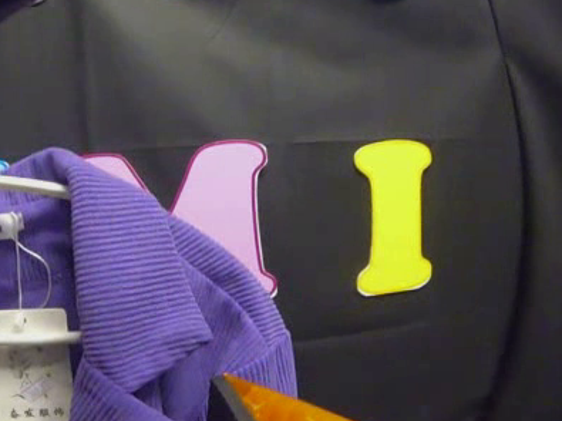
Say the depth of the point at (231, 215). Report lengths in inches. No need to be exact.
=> roughly 26 inches
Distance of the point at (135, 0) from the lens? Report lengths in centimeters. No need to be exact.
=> roughly 67 centimeters
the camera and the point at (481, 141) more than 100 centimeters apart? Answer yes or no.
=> no
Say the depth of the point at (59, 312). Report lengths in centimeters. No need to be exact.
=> roughly 20 centimeters
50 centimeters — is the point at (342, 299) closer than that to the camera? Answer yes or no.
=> no
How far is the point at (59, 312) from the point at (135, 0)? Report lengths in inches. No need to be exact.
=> roughly 26 inches
